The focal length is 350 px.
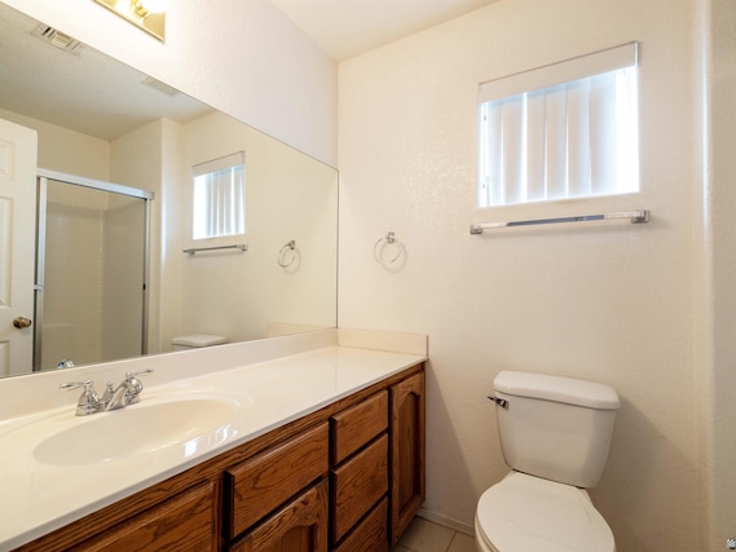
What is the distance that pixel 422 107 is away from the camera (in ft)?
5.87

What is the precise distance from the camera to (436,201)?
1742mm

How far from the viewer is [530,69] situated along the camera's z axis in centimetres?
155

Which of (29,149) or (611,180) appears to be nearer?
(29,149)

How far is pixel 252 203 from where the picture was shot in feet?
5.33

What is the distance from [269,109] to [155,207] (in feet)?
2.35

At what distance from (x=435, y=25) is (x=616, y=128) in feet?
3.25

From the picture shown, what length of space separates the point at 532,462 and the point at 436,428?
0.48 meters

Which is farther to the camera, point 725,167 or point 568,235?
point 568,235

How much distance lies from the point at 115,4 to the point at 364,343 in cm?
166

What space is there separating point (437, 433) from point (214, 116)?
5.66 ft

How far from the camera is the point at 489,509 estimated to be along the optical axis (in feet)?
3.60

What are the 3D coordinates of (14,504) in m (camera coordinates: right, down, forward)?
(-0.53, 0.34, 0.50)

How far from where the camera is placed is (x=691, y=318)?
4.24 ft

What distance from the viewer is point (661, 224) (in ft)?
4.38

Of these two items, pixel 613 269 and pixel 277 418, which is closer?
pixel 277 418

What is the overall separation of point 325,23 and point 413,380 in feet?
5.88

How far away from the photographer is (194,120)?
1281mm

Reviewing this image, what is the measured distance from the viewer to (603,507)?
1.39m

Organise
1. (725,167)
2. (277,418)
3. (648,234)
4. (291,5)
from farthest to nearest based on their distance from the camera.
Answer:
(291,5), (648,234), (725,167), (277,418)

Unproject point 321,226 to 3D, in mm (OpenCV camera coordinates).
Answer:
(-274, -284, 1990)

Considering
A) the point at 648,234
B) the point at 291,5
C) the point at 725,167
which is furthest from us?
the point at 291,5

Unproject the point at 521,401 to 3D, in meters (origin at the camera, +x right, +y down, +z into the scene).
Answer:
(0.58, 0.48, 1.35)
